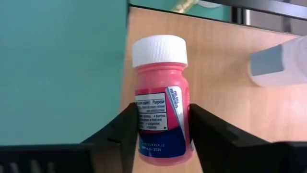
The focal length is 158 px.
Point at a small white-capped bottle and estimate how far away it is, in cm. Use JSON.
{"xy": [277, 62], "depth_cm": 10.9}
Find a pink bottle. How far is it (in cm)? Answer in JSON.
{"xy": [160, 98], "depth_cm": 8.7}
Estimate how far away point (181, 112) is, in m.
0.089
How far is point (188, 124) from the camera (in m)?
0.092
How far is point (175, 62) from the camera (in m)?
0.089
